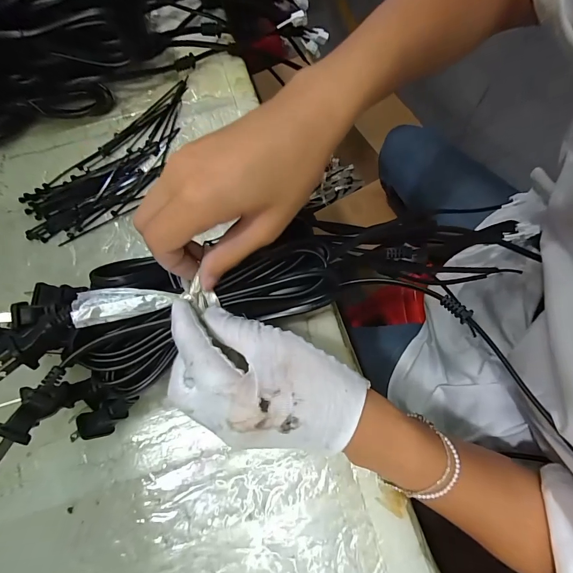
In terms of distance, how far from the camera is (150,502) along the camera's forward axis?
0.251 meters

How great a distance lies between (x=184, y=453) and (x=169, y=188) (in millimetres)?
197

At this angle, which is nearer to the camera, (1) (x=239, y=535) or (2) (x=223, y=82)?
(1) (x=239, y=535)

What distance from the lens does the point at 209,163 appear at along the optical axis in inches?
6.93

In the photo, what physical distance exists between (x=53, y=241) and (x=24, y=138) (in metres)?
0.131

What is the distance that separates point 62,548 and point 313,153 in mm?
320

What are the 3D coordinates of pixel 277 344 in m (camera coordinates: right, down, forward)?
(-0.006, 0.035, 0.204)

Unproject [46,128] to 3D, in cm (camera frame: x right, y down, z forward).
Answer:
(-25.1, -16.5, 36.0)

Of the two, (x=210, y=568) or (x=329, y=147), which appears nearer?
(x=329, y=147)

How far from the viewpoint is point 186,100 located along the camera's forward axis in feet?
1.227

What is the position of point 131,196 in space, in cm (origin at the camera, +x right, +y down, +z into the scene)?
(-15.1, -8.8, 33.6)

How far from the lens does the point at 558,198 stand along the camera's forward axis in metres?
0.279

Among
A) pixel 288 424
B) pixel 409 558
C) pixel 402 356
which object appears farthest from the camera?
pixel 402 356

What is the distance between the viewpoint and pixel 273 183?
0.600ft

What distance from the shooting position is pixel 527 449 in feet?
1.207

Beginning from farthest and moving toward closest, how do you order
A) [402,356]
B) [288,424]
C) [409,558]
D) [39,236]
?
[402,356] → [39,236] → [409,558] → [288,424]

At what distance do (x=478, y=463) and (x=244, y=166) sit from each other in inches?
10.85

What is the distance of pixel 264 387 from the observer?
188 mm

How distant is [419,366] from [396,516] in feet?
0.793

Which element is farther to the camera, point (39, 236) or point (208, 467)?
point (39, 236)

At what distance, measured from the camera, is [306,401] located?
18.8 cm

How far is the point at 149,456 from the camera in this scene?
26.2 cm

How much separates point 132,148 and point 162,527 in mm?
340
